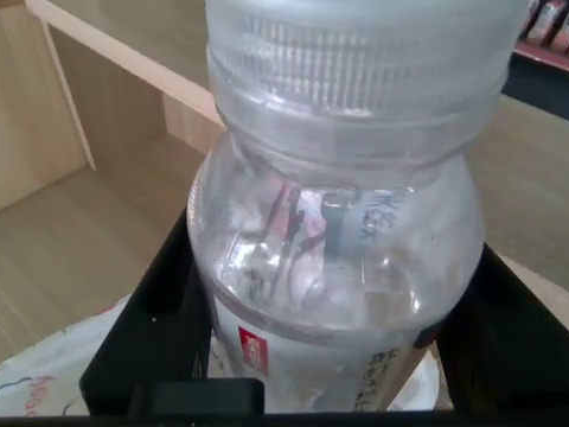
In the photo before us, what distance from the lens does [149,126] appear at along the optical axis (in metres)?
0.656

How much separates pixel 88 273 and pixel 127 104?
0.274m

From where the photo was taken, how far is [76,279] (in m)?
0.484

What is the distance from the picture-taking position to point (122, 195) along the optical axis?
0.579m

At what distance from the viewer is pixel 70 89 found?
0.523m

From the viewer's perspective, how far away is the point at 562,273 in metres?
0.256

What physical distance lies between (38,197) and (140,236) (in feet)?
0.570

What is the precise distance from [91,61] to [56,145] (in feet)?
0.439

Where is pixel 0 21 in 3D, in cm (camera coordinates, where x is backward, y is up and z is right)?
(-42.7, 21.7, -32.1)

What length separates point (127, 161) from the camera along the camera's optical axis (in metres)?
0.626

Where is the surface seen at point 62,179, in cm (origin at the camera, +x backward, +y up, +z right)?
(-58.9, 5.2, -34.4)

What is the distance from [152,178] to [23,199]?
0.185m

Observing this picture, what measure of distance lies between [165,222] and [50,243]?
0.500 ft

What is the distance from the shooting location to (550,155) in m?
0.344

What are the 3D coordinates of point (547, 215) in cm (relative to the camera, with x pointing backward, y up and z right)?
(-29.3, -0.1, 19.9)

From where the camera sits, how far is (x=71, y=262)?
1.633 ft

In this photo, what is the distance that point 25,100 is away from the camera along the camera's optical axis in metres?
0.493

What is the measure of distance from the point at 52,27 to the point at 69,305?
340mm

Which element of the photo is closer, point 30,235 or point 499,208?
point 499,208
